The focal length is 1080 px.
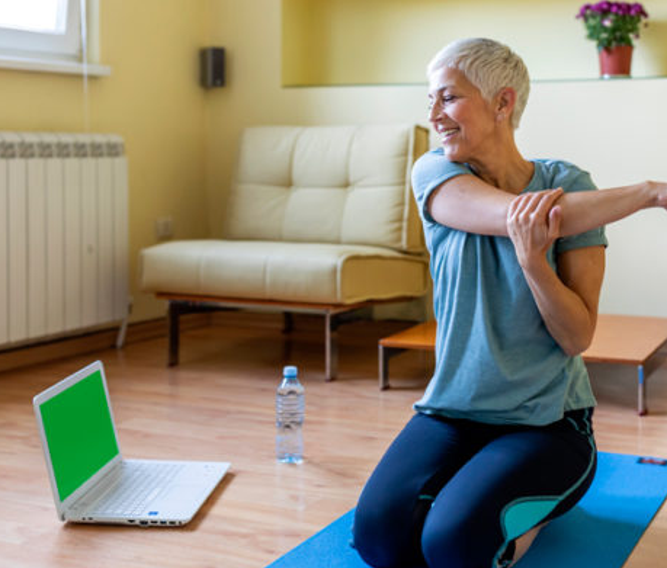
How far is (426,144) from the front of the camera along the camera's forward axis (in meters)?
4.29

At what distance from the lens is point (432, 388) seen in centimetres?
209

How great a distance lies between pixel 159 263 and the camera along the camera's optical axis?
389cm

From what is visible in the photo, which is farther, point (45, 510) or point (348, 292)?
point (348, 292)

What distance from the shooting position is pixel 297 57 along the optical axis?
4.95 metres

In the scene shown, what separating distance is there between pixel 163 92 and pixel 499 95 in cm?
296

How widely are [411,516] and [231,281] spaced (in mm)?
1959

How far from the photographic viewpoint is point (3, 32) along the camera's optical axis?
3.96 m

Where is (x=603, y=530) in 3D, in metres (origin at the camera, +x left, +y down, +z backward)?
(-0.54, 0.50, -2.17)

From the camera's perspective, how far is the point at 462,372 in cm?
202

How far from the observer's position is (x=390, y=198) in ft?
13.6

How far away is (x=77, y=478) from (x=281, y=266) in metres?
1.47

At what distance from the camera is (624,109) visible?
13.8 ft

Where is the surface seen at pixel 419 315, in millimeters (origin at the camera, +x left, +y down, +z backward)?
(-365, 136, -4597)

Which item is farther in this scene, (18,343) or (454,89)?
(18,343)

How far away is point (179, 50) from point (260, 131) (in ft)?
2.00

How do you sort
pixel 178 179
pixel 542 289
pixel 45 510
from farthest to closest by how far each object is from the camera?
pixel 178 179 > pixel 45 510 > pixel 542 289

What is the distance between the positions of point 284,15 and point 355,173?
1.00 m

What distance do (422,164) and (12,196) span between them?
2.08 m

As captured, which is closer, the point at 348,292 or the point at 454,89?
the point at 454,89

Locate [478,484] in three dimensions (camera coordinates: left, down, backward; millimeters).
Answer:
(-251, 347, -1872)

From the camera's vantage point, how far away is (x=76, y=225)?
4.07 m

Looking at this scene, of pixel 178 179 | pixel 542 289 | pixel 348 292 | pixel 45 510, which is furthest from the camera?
pixel 178 179
